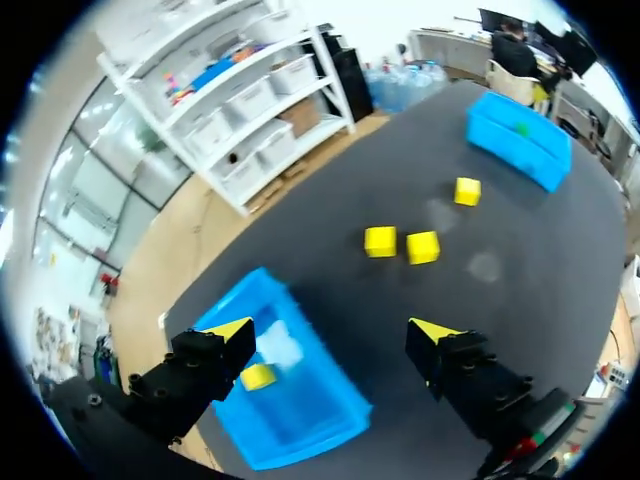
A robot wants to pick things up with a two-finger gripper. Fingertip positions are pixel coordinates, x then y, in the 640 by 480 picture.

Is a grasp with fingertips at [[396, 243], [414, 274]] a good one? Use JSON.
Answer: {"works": false, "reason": "slips"}

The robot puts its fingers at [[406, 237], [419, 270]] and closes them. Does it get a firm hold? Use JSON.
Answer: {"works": true}

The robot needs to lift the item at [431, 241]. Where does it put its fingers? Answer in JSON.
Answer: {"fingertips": [[401, 254], [440, 248]]}

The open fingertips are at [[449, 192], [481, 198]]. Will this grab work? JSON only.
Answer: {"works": true}

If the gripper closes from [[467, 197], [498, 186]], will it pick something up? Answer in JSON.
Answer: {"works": false, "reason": "finger_hits_object"}

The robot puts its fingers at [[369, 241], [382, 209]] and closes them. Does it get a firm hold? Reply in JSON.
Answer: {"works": false, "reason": "finger_hits_object"}

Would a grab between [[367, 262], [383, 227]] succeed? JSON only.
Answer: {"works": true}

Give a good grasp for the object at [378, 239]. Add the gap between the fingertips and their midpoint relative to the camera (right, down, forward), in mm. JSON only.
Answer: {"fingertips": [[362, 246], [402, 244]], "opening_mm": 56, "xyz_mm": [73, 1, 288]}

